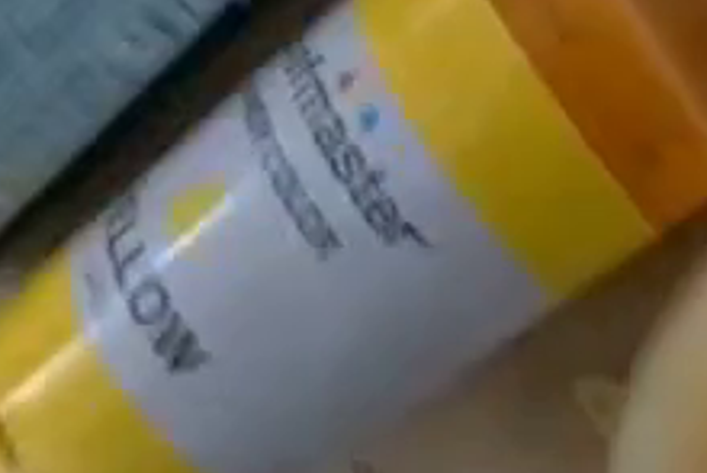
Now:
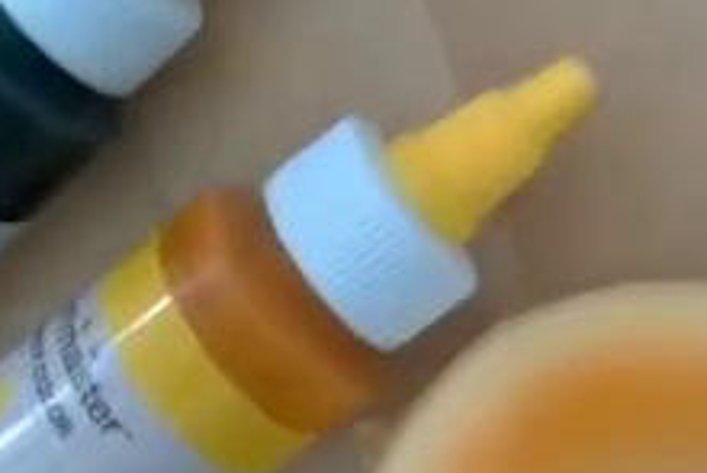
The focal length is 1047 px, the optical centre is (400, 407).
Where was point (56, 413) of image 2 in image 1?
[284, 178]
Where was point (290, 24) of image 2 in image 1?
out of view
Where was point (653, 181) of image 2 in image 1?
out of view
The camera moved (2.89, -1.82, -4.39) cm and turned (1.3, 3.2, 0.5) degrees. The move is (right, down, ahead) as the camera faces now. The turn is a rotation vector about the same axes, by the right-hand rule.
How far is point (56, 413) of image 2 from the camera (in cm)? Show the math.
In image 1: (284, 178)
Lens distortion: small
Corrected for the turn = (284, 178) rotated by (-1.3, -3.2, -0.5) degrees = (223, 202)
Shift in y = 202 - 413 = -211 px
Pixels from centre = 202 - 407 = -205 px
Depth = (focal length * move down - pixels from centre * move ahead) / shift = (1047 * (-1.82) - (-205) * (-4.39)) / (-211) = (-1905.54 - 899.95) / (-211) = -2805.49 / (-211) = 13.3 cm
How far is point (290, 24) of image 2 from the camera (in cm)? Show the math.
In image 1: out of view, so can't triangulate
Depth ~ 14.6 cm
